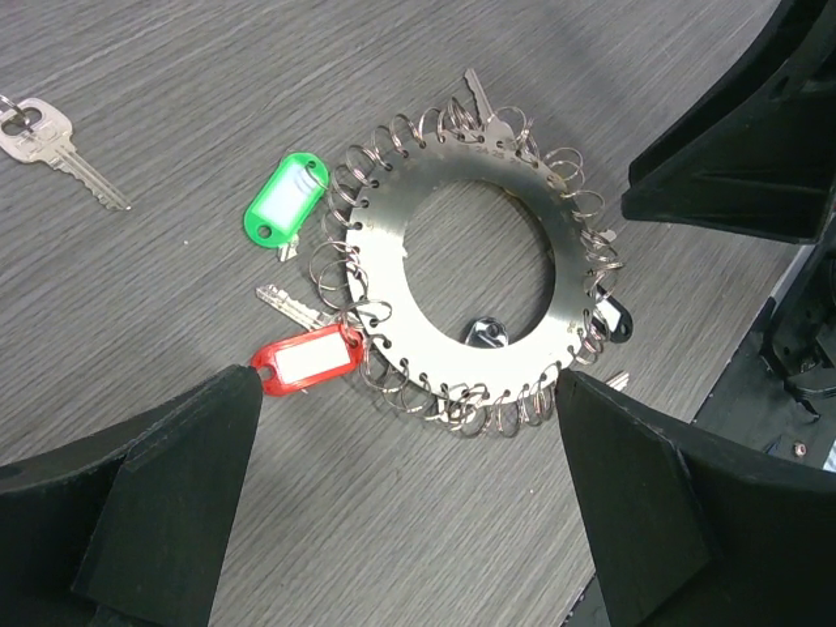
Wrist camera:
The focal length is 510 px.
Seen from the camera, does reaching the plain silver key located at (59, 144) from its right put the hand between the grey metal disc and the plain silver key located at (59, 144)?
Answer: yes
Told to pick the object farther right in the photo, which should the robot choose: the grey metal disc or the plain silver key located at (59, 144)?
Answer: the grey metal disc
Which way should the green tag located at (288, 196) slide to get closer to the centre of the photo, right or left?
Answer: right
